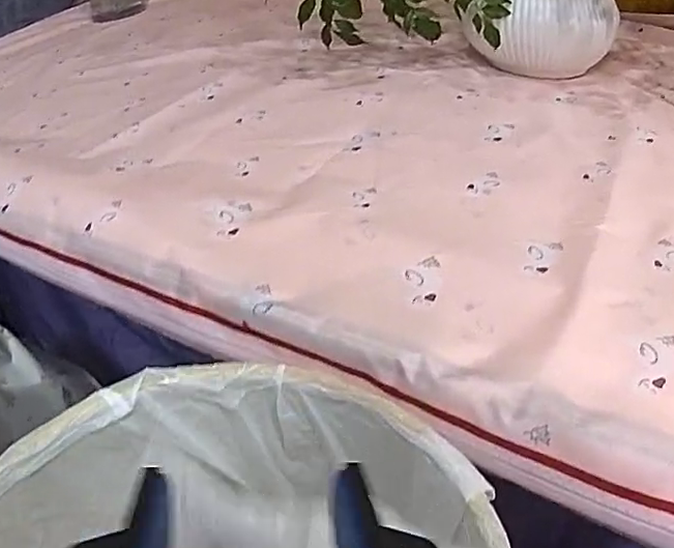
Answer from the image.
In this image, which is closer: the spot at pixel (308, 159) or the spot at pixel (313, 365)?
The spot at pixel (313, 365).
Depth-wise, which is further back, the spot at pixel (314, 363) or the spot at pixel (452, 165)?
The spot at pixel (452, 165).
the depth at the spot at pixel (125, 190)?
Approx. 41.3 cm.
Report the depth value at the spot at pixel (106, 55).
Approx. 78.7 cm.
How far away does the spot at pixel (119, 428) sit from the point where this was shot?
Approx. 30.4 cm.
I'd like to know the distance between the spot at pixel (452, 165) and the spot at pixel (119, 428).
Approx. 27.4 cm.
